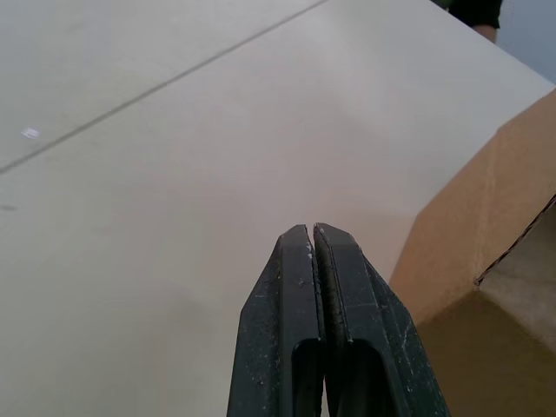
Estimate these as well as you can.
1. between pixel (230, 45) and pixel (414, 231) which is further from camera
pixel (230, 45)
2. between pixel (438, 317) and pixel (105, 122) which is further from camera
pixel (105, 122)
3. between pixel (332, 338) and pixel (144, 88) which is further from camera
pixel (144, 88)
